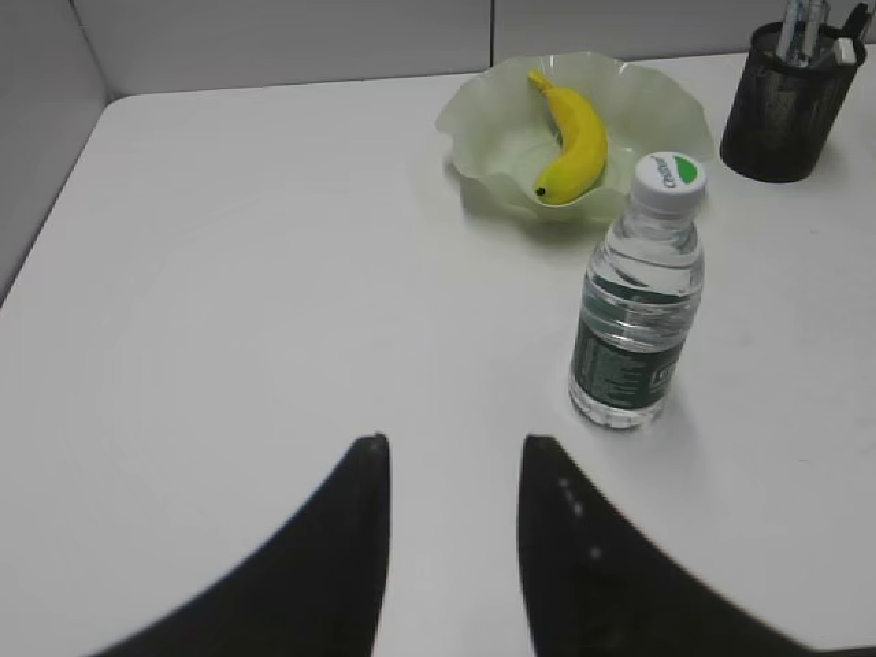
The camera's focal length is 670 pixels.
Input: Give the along-axis distance from the fingertip plane to the banana near (579, 164).
Output: 16.6 inches
Input: If I wanted my jaws lined up with the banana near (579, 164), how far would I slide sideways?
Output: Right: 4.0 inches
